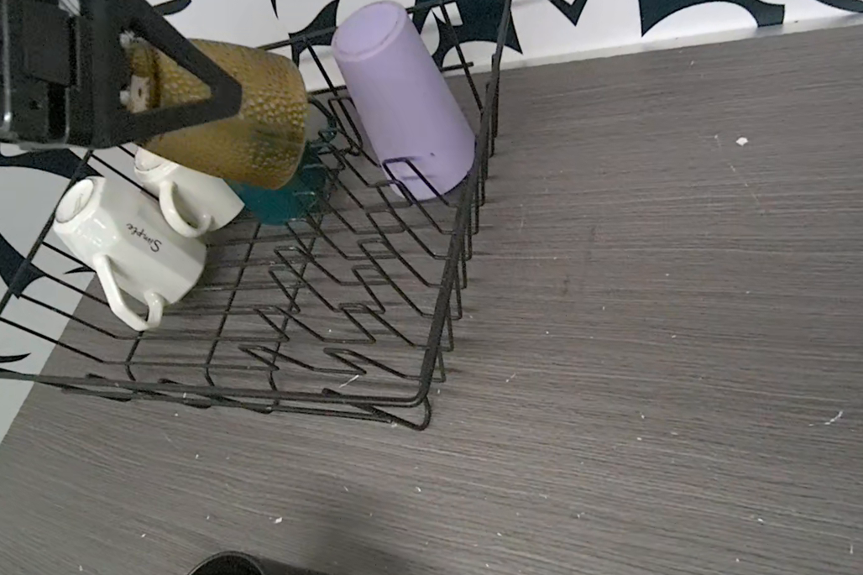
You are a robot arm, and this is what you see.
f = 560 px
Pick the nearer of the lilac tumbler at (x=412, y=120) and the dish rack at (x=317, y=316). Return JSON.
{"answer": "lilac tumbler"}
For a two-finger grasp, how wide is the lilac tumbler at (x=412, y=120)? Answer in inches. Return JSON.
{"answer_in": 2.8}
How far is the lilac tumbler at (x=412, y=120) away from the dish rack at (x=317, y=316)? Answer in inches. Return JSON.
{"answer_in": 7.4}
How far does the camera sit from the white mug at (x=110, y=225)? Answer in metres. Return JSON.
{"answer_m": 0.487}
